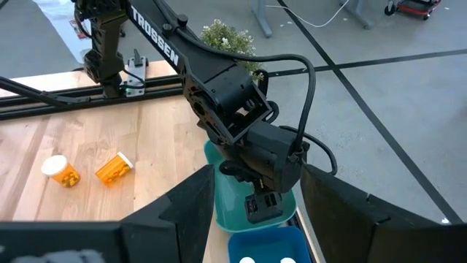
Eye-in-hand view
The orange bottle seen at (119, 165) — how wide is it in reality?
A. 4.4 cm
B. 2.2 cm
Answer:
A
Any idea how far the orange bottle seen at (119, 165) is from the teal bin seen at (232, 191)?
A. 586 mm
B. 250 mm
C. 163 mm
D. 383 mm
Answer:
B
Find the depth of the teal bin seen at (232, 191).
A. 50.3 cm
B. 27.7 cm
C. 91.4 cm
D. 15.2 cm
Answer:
A
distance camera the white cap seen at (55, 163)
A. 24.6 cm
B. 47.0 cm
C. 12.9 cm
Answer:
B
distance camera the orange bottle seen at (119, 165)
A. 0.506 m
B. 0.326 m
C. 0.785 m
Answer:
A
